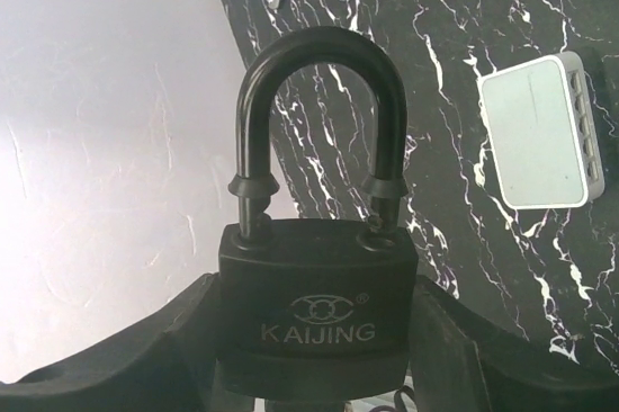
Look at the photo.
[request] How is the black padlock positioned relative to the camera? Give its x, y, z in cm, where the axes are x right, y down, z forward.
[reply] (-0.2, 1.3, 12.5)
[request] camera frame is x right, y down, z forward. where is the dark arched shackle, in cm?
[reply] (-0.1, -4.1, 11.1)
